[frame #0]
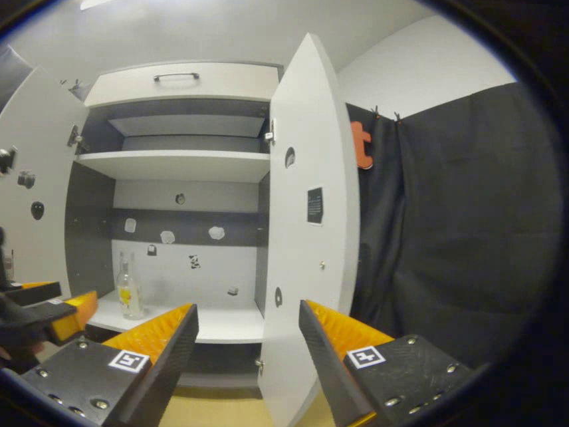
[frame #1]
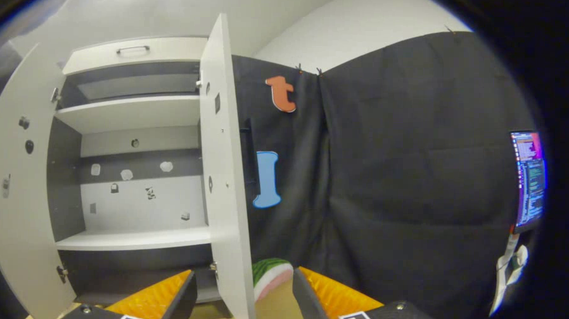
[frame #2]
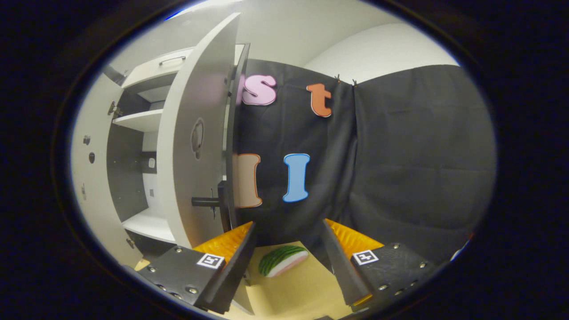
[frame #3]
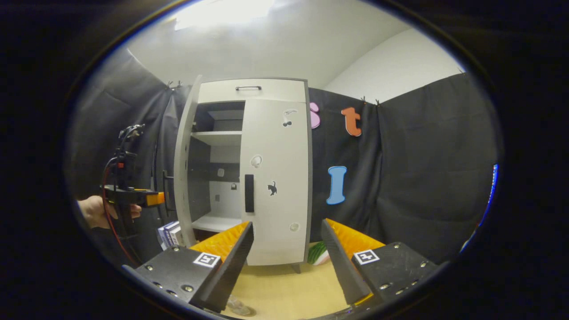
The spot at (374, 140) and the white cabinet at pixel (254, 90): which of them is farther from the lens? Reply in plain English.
Looking at the spot at (374, 140) and the white cabinet at pixel (254, 90), the one further back is the spot at (374, 140).
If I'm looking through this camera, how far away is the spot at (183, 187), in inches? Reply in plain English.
The distance from the camera to the spot at (183, 187) comes out to 16.5 in.
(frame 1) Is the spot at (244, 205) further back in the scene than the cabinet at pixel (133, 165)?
No.
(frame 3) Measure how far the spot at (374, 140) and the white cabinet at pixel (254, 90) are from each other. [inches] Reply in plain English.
The distance from the spot at (374, 140) to the white cabinet at pixel (254, 90) is 40.7 in.
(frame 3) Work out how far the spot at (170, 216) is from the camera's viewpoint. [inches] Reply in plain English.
From the lens, the spot at (170, 216) is about 23.9 in away.
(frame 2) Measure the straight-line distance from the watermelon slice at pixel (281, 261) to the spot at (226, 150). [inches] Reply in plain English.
The 3D distance between the watermelon slice at pixel (281, 261) and the spot at (226, 150) comes to 23.0 in.
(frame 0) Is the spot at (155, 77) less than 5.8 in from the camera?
No.
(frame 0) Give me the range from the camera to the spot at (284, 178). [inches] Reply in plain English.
Relative to the camera, the spot at (284, 178) sits at a depth of 13.4 in.
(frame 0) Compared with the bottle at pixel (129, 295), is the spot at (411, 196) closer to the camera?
No.
